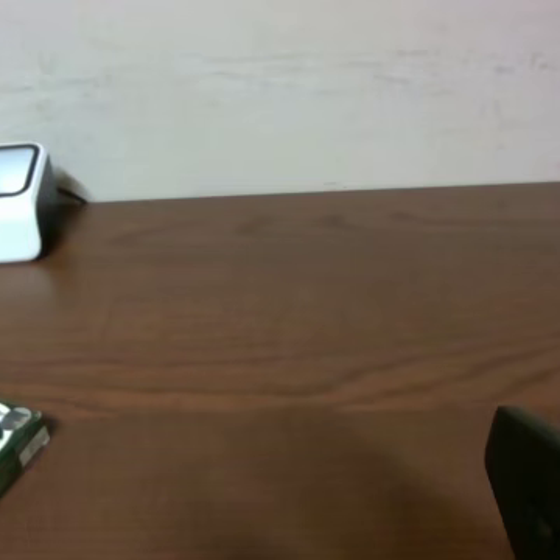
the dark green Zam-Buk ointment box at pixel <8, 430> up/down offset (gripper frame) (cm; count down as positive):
12.5
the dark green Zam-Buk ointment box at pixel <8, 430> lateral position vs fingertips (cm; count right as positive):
-12.0
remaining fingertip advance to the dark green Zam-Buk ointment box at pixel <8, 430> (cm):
15.0
